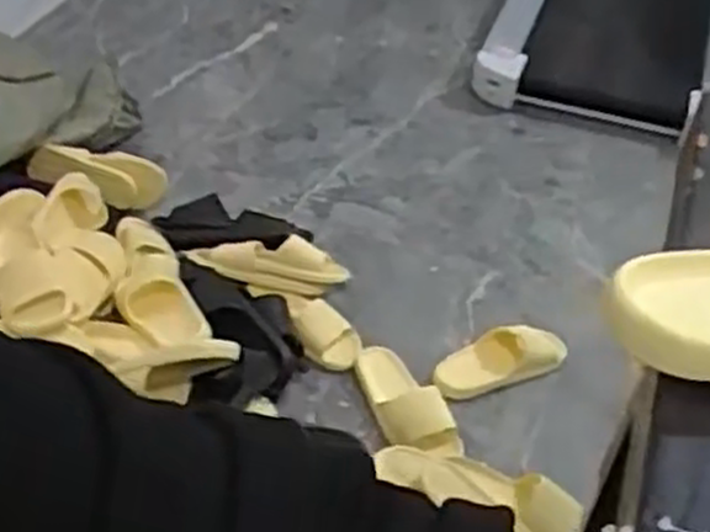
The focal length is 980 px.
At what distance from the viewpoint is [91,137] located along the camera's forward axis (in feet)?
7.424

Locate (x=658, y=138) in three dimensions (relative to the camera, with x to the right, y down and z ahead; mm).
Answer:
(758, -320, 2527)

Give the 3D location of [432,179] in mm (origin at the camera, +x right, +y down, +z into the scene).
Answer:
(189, -215, 2445)

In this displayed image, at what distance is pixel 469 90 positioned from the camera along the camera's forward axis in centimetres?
290.6

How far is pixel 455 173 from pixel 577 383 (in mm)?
693

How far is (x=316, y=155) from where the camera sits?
8.220 feet

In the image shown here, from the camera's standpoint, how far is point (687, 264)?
528 millimetres

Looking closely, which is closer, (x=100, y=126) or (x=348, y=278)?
(x=348, y=278)

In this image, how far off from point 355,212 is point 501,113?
767 mm

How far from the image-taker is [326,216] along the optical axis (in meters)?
2.272

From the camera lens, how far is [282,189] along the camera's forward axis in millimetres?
2369

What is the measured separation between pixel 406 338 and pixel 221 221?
1.455 ft

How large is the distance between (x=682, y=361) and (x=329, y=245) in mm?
1679

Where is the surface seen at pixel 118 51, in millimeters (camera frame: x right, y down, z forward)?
(-682, -623, 2777)

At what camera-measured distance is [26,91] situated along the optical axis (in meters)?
2.143

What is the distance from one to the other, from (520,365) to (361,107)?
3.920 feet

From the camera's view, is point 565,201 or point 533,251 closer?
point 533,251

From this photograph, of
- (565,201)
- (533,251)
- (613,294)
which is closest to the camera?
(613,294)

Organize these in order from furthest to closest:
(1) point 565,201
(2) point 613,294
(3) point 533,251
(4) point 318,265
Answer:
(1) point 565,201
(3) point 533,251
(4) point 318,265
(2) point 613,294

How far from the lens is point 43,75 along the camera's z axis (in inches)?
85.78

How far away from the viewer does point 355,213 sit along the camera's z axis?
2.309 m

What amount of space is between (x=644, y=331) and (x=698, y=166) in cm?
19.9

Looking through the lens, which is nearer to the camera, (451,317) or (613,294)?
(613,294)
